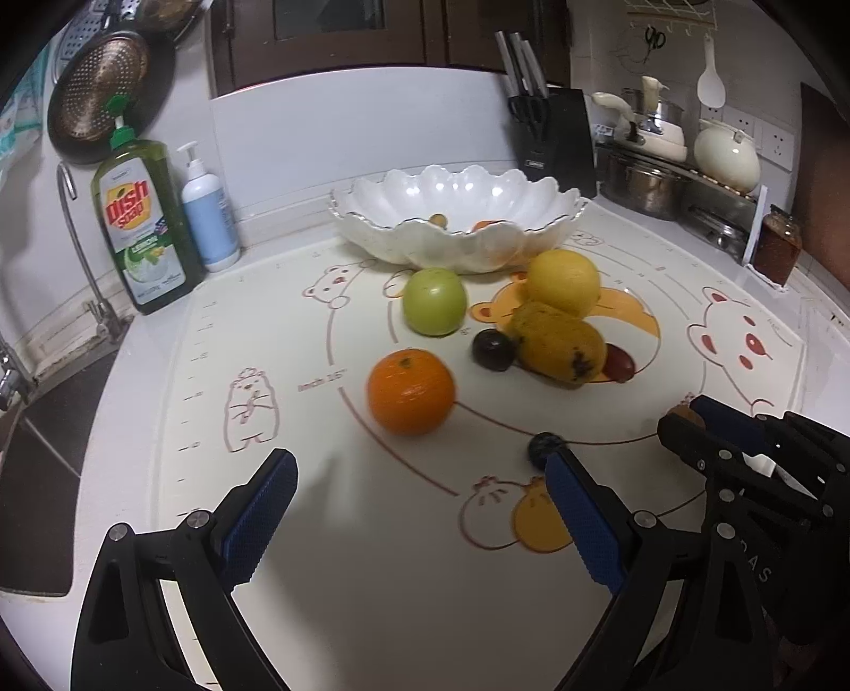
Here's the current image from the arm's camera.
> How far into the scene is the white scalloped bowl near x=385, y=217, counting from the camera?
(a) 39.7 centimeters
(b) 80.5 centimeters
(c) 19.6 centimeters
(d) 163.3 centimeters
a
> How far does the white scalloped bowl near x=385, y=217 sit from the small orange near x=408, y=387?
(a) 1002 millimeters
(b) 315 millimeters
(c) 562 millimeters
b
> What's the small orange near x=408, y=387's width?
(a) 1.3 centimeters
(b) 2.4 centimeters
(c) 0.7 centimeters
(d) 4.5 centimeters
d
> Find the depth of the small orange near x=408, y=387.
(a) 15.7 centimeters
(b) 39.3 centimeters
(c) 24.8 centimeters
a
